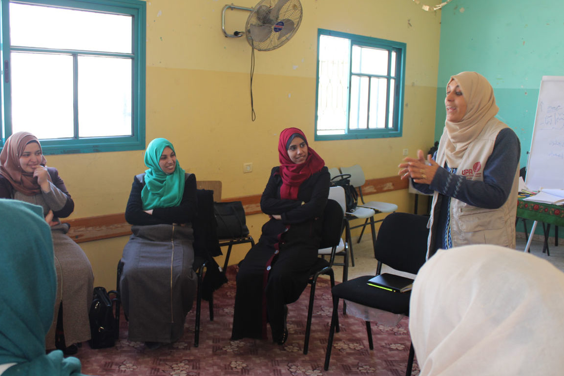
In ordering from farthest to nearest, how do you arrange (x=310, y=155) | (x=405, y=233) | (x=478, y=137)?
(x=310, y=155) > (x=405, y=233) > (x=478, y=137)

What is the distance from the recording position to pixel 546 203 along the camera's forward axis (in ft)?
12.8

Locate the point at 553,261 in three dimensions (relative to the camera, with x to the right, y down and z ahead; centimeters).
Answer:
(271, 74, 480)

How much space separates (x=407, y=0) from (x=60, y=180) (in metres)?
4.40

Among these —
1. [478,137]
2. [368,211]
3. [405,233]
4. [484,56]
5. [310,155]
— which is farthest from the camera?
[484,56]

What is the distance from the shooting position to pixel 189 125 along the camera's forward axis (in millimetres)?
3898

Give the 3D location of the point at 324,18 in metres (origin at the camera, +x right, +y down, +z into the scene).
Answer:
(0.42, -1.68, 4.77)

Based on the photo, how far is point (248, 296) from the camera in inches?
114

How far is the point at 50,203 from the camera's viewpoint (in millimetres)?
2923

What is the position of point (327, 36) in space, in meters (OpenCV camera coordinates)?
(0.47, -1.55, 4.90)

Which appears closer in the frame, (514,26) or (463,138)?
(463,138)

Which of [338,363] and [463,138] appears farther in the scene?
[338,363]

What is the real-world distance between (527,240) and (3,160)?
521cm

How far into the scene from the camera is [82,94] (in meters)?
3.45

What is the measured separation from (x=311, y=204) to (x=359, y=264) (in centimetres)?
173

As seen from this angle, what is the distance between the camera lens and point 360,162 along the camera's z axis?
5.43 m

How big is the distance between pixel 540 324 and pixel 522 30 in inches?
213

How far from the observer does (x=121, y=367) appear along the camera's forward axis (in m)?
2.67

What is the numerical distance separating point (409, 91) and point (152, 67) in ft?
11.2

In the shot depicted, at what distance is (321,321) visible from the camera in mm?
3328

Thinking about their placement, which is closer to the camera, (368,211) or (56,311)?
(56,311)

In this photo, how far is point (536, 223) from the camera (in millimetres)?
4315

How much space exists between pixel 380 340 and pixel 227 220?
51.7 inches
